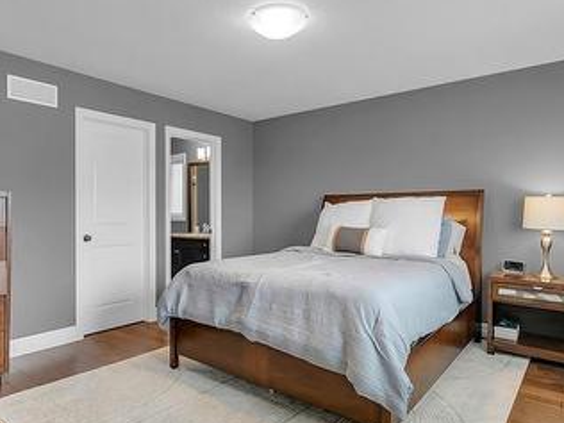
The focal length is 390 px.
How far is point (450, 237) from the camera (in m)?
3.40
